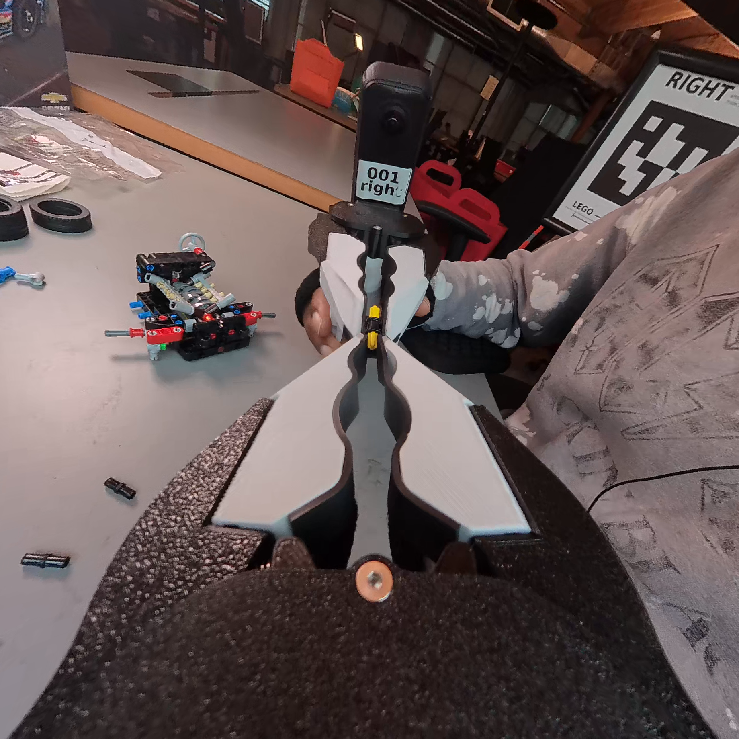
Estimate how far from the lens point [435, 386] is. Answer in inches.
Depth: 4.0 inches.
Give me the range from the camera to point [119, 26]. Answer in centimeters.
275.8 centimeters, roughly.
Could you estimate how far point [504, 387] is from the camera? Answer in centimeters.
Roughly 51.8 centimeters.
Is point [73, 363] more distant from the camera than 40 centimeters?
no
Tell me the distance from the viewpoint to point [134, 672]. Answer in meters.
0.042 meters from the camera.
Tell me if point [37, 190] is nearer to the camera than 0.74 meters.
yes
